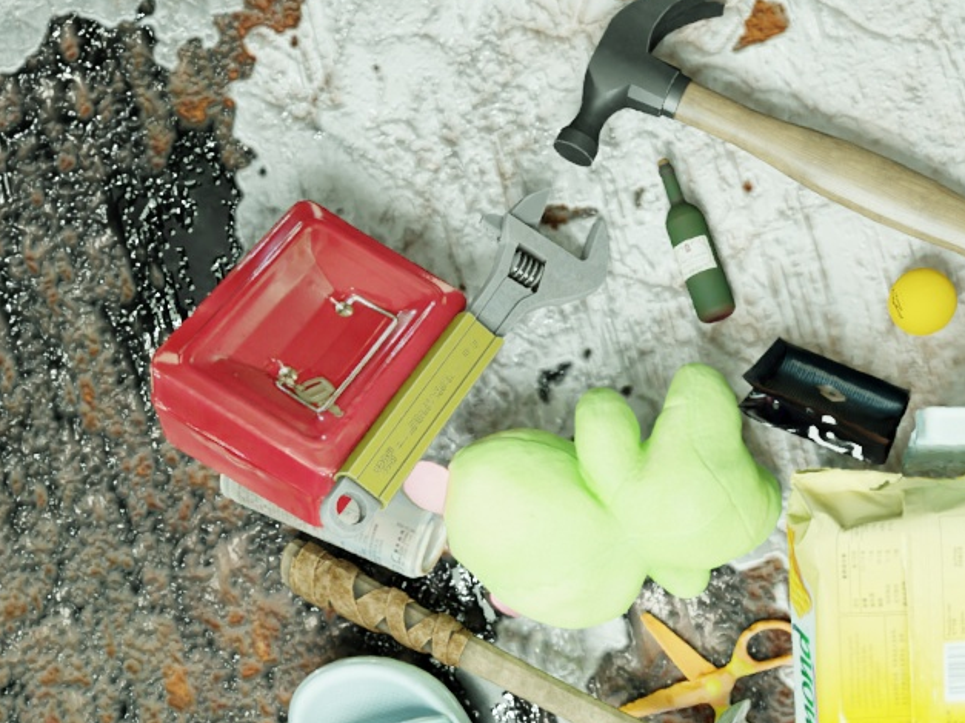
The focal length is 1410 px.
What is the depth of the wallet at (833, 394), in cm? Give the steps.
Endpoints: (746, 371), (897, 431)
True size ≈ 9.3 cm
Size in the image = sqrt((897 - 746)^2 + (431 - 371)^2) = 162 px
Depth = focal length * true size / size in the image = 1410 * 9.3 / 162 = 80.9 cm
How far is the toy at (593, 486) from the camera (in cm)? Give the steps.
Endpoints: (448, 549), (742, 416)
True size ≈ 18.5 cm
Size in the image = sqrt((742 - 448)^2 + (549 - 416)^2) = 323 px
Depth = focal length * true size / size in the image = 1410 * 18.5 / 323 = 80.8 cm
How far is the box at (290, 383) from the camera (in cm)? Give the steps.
Endpoints: (372, 238), (214, 472)
True size ≈ 16.6 cm
Size in the image = sqrt((372 - 214)^2 + (472 - 238)^2) = 282 px
Depth = focal length * true size / size in the image = 1410 * 16.6 / 282 = 83.0 cm
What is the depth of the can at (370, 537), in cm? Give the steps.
Endpoints: (224, 475), (436, 565)
True size ≈ 14.1 cm
Size in the image = sqrt((436 - 224)^2 + (565 - 475)^2) = 230 px
Depth = focal length * true size / size in the image = 1410 * 14.1 / 230 = 86.4 cm
